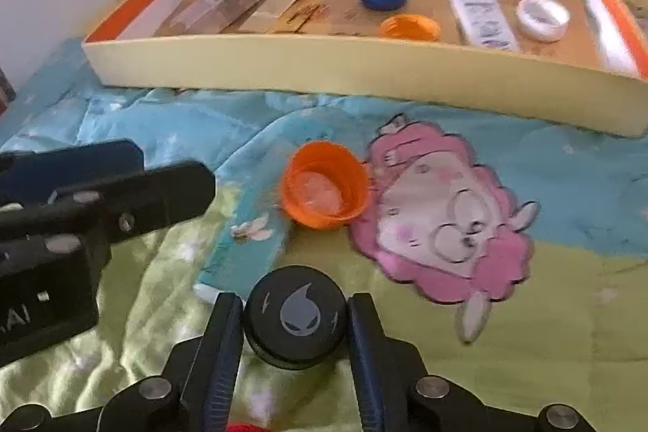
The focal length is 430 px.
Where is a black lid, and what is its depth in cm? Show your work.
Position in the image: (296, 315)
Edges: (282, 367), (309, 268)
Size in pixels = √((309 - 282)² + (367 - 268)²) = 103 px
True size ≈ 2.9 cm
Depth = focal length × true size / size in pixels = 430 × 2.9 / 103 = 12.1 cm
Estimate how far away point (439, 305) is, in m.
0.128
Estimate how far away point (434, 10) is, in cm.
22.8
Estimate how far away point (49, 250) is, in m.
0.069
